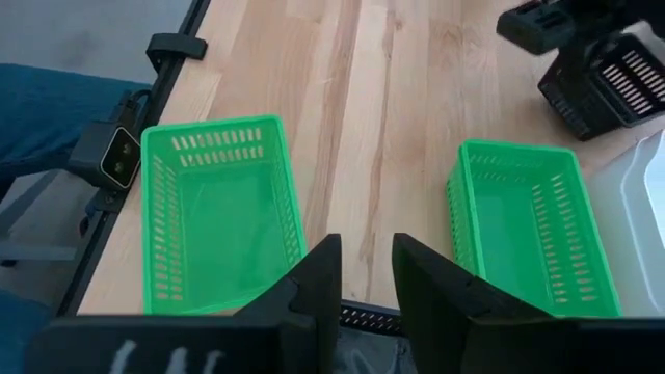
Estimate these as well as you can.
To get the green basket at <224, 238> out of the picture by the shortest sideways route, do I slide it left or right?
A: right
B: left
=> B: left
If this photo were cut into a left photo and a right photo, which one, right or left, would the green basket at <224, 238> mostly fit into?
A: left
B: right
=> A: left
